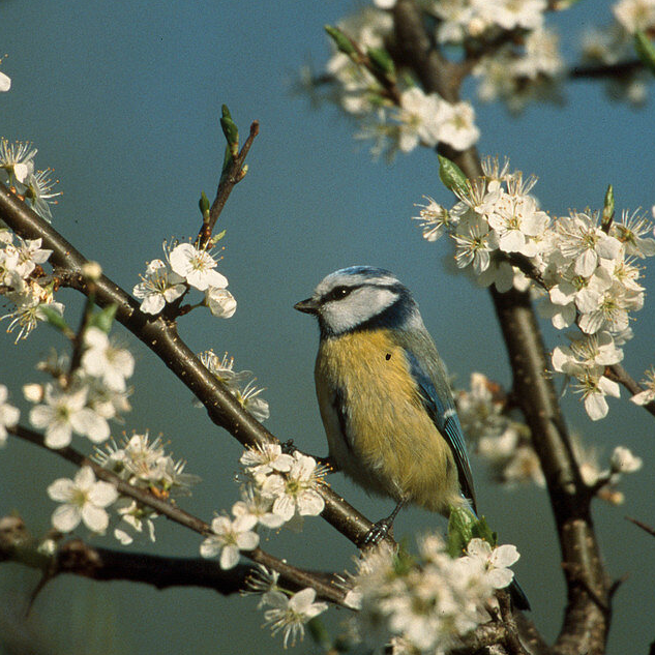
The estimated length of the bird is 106 mm.
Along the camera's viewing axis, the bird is 310 mm out.
